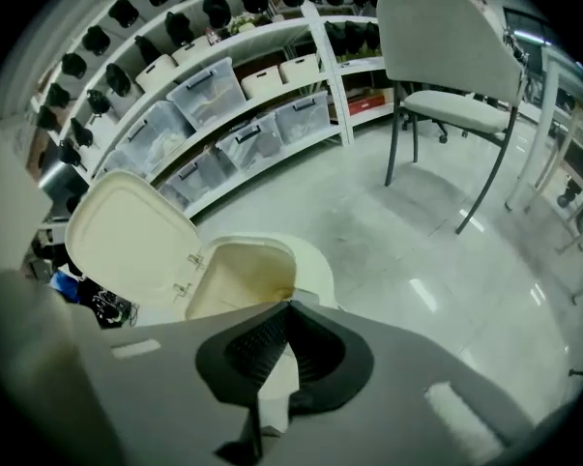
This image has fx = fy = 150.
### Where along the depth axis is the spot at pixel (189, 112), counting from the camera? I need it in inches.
It's about 23.6 in away.

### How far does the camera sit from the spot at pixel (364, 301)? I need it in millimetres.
About 455 mm from the camera.

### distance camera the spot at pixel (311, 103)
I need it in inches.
The camera is 31.6 in from the spot at pixel (311, 103).

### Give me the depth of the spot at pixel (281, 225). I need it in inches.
The spot at pixel (281, 225) sits about 31.9 in away.

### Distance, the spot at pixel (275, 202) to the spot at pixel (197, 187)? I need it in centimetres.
Roughly 63.9 cm in a straight line.

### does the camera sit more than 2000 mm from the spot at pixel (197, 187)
no

